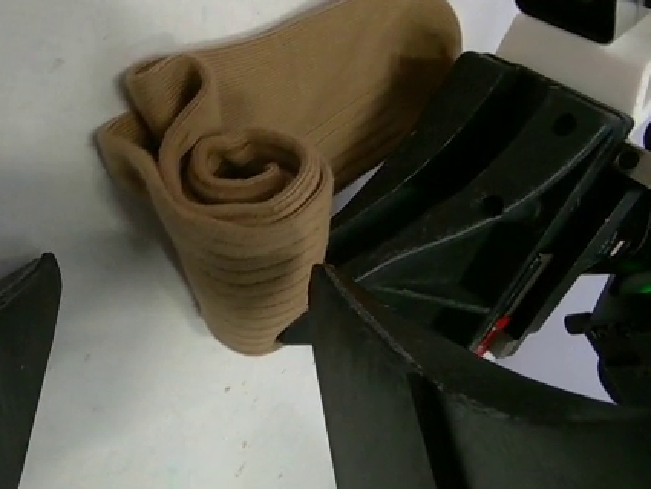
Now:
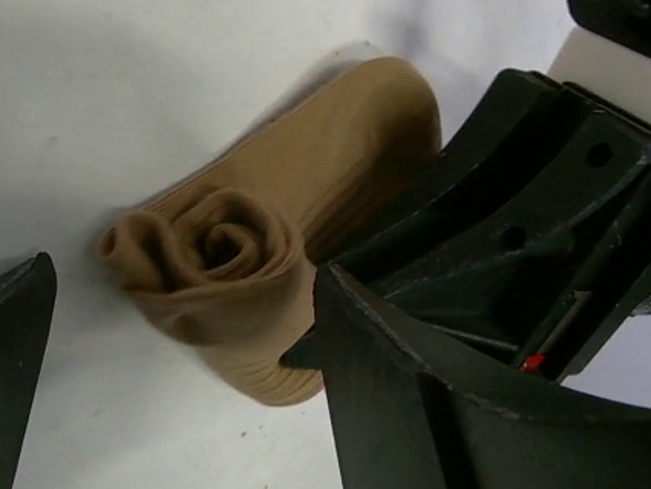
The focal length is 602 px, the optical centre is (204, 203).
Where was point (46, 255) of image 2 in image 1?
on the gripper
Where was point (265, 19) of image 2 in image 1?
out of view
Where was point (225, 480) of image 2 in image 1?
[208, 435]
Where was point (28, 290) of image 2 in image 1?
on the gripper
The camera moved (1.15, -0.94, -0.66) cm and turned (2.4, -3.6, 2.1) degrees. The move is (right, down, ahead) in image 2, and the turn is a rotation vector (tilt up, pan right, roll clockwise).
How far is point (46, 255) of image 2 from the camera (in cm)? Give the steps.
In image 1: it moves with the camera, so can't triangulate
Estimated depth ≈ 14.6 cm
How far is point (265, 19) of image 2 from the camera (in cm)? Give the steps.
In image 1: out of view, so can't triangulate
Estimated depth ≈ 19.3 cm
